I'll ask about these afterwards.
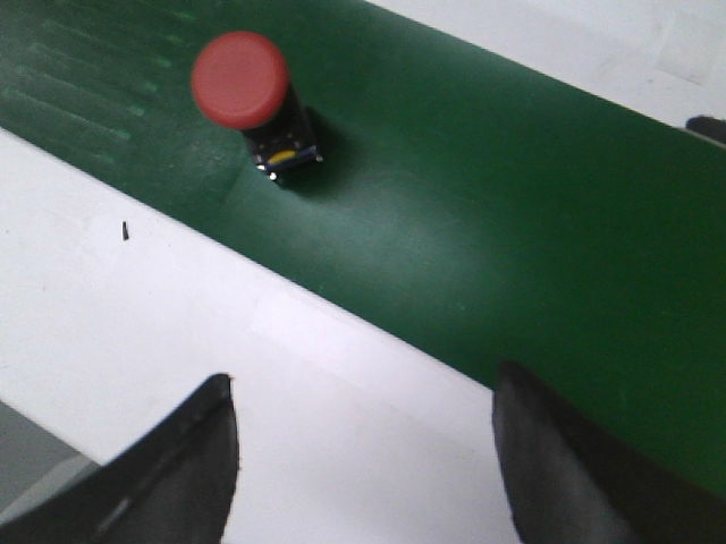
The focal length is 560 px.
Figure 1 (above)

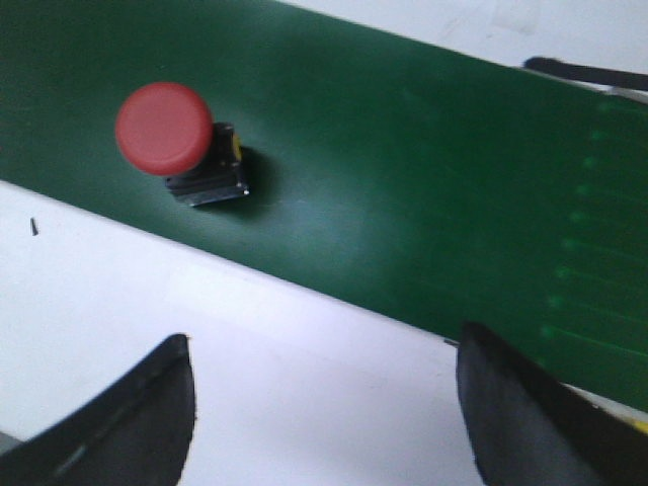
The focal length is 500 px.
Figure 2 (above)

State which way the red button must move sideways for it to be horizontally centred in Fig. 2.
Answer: Right
